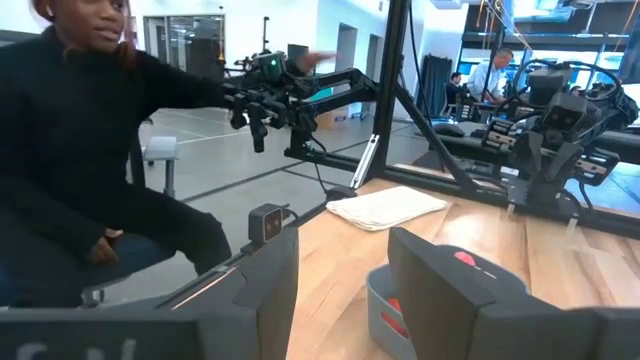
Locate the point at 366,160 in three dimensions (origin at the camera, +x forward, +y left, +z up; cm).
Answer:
(78.8, -11.8, 5.0)

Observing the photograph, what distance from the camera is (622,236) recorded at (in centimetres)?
60.4

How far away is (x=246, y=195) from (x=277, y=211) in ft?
7.848

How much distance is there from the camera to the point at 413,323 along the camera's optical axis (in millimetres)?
87

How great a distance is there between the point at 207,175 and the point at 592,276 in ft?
10.131

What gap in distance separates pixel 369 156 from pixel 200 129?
4492 mm

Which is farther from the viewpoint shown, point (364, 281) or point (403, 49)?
point (403, 49)

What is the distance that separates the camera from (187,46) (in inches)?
189.55

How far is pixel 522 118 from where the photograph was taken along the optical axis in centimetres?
57.0

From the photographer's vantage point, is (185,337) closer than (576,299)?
Yes

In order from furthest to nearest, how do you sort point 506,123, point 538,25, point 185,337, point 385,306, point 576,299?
point 538,25
point 506,123
point 576,299
point 385,306
point 185,337

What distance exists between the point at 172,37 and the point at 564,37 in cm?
534.2

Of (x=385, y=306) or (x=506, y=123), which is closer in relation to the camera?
(x=385, y=306)

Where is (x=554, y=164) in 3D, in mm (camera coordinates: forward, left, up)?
(496, -365, 26)

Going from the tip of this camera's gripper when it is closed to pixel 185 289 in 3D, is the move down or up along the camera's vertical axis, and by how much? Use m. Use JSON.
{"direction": "down", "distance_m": 0.105}

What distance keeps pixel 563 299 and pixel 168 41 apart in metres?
5.492

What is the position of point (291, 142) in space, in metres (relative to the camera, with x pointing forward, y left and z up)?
(0.964, 0.078, 0.114)

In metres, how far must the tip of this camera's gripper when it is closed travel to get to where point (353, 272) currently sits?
0.336

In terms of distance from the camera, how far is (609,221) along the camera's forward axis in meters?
0.625

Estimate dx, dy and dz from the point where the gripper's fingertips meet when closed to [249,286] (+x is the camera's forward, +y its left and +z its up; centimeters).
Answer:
(-4.4, 2.4, -0.3)

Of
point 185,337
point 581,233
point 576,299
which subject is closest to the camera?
point 185,337

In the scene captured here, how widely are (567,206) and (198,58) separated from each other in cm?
518.2

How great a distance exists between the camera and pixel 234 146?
4.301 meters

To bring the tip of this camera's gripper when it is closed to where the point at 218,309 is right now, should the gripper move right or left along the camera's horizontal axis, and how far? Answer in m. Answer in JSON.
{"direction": "left", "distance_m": 0.028}

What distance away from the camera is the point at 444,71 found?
419.6 cm

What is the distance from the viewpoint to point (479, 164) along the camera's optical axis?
3.517ft

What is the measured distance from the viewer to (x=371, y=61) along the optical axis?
5445 millimetres
